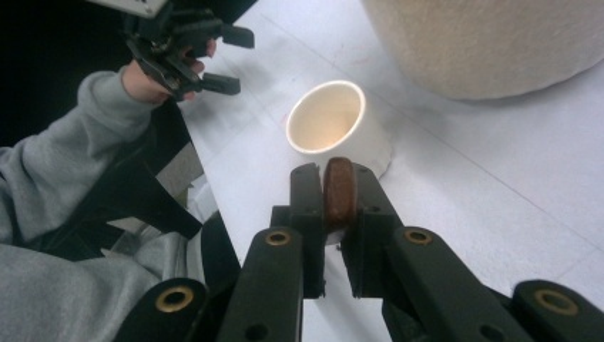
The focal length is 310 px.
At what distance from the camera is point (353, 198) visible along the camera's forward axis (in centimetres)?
8.6

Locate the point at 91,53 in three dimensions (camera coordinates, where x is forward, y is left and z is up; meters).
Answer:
(1.035, 0.705, 0.399)

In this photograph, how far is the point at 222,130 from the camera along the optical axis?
0.405m

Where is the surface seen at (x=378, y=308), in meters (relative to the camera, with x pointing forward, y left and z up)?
(0.207, -0.052, -0.092)

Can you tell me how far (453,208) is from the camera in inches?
8.28

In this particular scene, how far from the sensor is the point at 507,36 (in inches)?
6.47

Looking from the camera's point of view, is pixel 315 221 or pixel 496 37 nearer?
pixel 315 221

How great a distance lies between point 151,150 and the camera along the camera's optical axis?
0.478 metres

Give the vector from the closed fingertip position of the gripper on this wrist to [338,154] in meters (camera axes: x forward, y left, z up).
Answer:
(0.096, -0.016, 0.020)

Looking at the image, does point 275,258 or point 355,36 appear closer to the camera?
point 275,258

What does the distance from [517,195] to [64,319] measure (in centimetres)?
41.7

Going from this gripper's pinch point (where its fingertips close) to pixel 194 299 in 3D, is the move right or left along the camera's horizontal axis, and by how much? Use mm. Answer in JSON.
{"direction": "left", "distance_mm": 29}

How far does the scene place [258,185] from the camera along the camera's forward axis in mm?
321

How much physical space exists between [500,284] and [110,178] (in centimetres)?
48.4

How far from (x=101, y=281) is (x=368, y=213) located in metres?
0.397

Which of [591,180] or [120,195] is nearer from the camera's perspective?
[591,180]

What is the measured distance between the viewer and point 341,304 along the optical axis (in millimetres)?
220

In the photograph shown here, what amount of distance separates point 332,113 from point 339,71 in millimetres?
106

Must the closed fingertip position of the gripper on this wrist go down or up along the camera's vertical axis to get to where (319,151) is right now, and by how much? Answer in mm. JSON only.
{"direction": "up", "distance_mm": 22}

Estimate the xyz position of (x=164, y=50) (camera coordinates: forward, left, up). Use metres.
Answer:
(0.358, 0.159, 0.141)

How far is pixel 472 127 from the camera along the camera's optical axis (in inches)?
9.03

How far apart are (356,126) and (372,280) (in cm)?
13.2

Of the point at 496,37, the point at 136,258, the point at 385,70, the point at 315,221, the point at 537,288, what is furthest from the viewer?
the point at 136,258

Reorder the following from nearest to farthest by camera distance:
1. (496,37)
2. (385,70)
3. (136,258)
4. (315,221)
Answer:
(315,221) < (496,37) < (385,70) < (136,258)

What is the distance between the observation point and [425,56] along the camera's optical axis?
200mm

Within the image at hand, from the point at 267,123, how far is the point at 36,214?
14.58 inches

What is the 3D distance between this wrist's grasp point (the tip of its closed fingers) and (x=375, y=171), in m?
0.135
